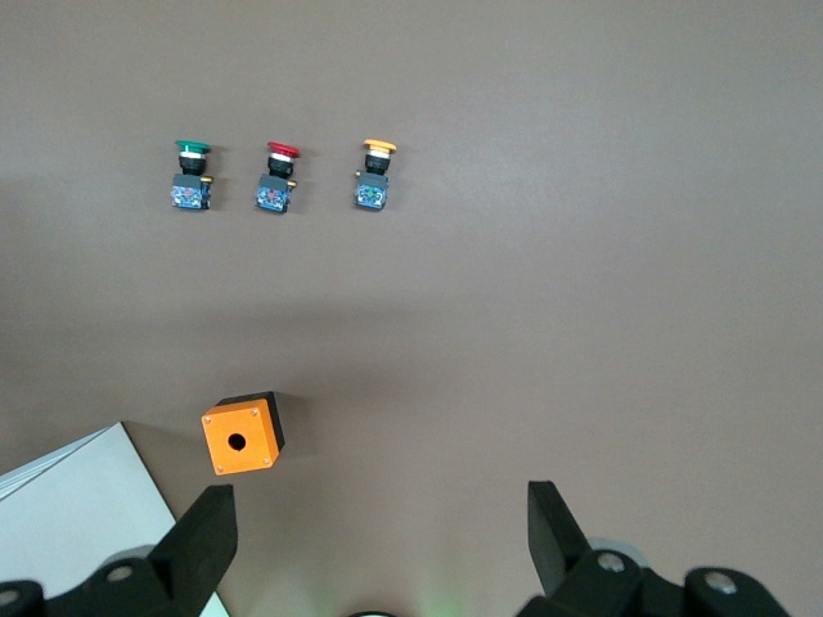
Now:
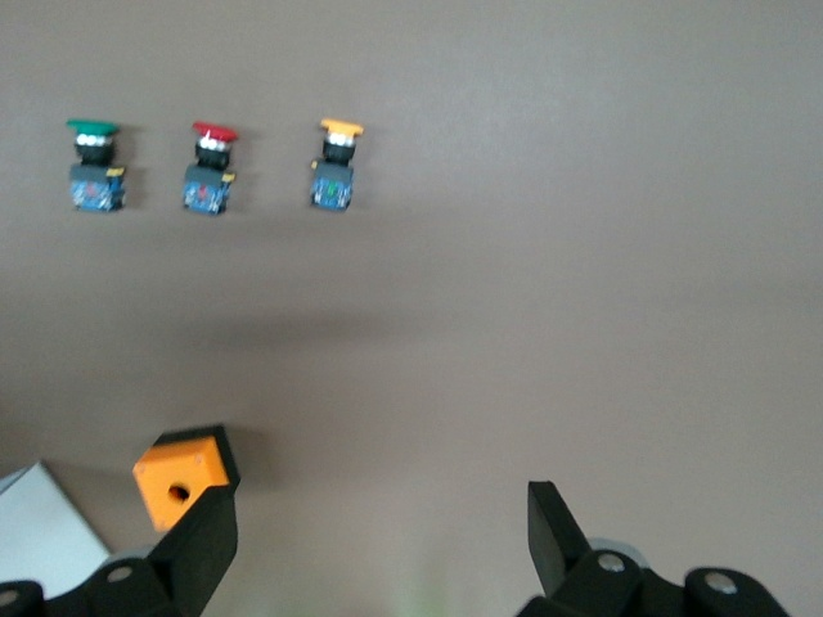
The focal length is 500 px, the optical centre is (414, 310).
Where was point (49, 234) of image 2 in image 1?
[149, 229]
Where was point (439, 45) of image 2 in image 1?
[455, 86]
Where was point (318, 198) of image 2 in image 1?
[360, 200]
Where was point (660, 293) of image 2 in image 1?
[640, 282]
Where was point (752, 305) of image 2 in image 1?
[721, 294]
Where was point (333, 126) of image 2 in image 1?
[373, 144]
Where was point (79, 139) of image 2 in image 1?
[182, 155]
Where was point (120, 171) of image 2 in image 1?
[209, 180]
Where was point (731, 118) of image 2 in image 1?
[688, 140]
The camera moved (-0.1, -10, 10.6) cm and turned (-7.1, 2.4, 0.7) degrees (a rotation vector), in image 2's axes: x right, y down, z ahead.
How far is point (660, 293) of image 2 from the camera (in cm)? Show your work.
Match in image 1: (640, 282)
Lens distortion: small
Without the rotation = (640, 282) rotated by (7.1, -2.4, -0.7) degrees = (618, 218)
Shift in y = 218 − 293 = -75 px
Pixels from centre = 218 − 310 = -92 px
Depth = (focal length × move down − pixels from centre × move ahead) / shift = (500 × (-10) − (-92) × 10.6) / (-75) = (-5000 − (-975.2)) / (-75) = -4024.8 / (-75) = 53.7 cm
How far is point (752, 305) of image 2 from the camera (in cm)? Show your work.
Match in image 1: (721, 294)
Lens distortion: small
Without the rotation = (721, 294) rotated by (7.1, -2.4, -0.7) degrees = (696, 229)
Shift in y = 229 − 305 = -76 px
Pixels from centre = 229 − 310 = -81 px
Depth = (focal length × move down − pixels from centre × move ahead) / shift = (500 × (-10) − (-81) × 10.6) / (-76) = (-5000 − (-858.6)) / (-76) = -4141.4 / (-76) = 54.5 cm
